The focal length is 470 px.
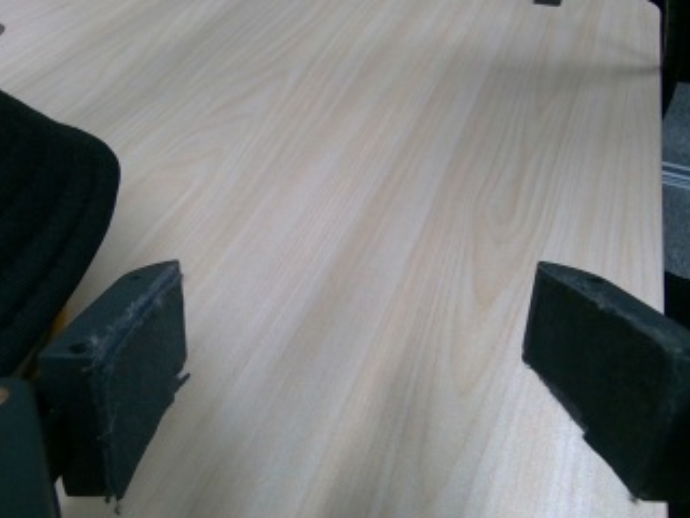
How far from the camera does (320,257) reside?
0.219 meters

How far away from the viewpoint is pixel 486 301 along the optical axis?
205mm

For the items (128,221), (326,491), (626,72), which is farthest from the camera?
(626,72)

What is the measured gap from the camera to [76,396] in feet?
0.206

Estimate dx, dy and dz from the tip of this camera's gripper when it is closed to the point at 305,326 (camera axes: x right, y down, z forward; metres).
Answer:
(-0.019, 0.021, 0.081)

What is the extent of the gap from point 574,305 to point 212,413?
132 millimetres

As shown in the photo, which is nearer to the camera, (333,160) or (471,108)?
(333,160)

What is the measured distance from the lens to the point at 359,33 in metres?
0.367

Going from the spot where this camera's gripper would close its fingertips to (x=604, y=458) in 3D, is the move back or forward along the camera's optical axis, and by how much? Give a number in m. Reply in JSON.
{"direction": "back", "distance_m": 0.033}

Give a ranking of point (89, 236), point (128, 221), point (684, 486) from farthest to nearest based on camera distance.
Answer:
point (128, 221) → point (89, 236) → point (684, 486)

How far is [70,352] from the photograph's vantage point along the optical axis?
0.205 feet

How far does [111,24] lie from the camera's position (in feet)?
1.256

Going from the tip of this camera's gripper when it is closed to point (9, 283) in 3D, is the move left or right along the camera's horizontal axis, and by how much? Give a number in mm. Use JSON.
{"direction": "left", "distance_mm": 77}

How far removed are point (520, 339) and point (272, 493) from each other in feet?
0.366

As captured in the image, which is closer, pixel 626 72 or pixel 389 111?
pixel 389 111

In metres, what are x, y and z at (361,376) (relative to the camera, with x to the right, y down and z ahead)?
(0.006, 0.045, 0.181)

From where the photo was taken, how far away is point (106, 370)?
6.3 cm

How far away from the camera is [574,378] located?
0.089 m

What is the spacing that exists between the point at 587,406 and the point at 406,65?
0.974 feet

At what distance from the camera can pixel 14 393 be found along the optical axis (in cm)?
5.9

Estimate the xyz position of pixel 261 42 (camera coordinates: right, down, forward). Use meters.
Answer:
(-0.065, -0.168, 0.359)

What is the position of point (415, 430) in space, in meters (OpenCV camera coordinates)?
(0.025, 0.061, 0.168)

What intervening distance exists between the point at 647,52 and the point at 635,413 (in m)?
0.356

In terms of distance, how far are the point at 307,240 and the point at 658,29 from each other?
0.332m

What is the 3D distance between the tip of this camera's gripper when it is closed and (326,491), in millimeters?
81

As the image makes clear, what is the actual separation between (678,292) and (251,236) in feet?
0.916

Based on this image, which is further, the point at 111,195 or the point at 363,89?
the point at 363,89
